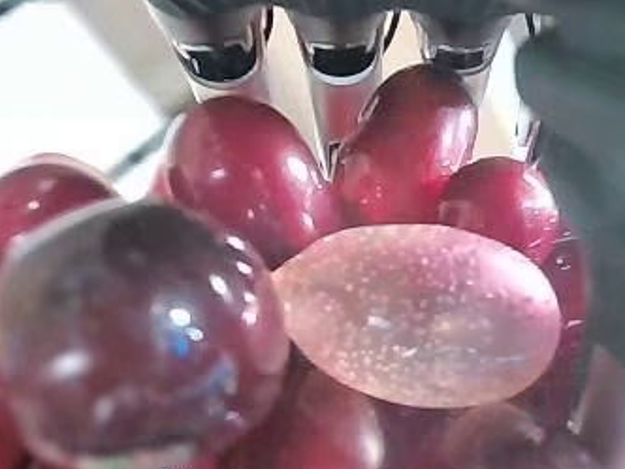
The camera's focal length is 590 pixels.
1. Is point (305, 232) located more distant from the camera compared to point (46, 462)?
Yes.
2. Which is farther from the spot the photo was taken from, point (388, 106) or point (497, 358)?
Probably point (388, 106).
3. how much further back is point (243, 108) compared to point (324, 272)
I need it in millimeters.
It's 22mm farther away.
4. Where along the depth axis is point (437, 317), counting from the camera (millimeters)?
It's roughly 72mm from the lens.
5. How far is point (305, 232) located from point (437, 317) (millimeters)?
They're about 28mm apart.
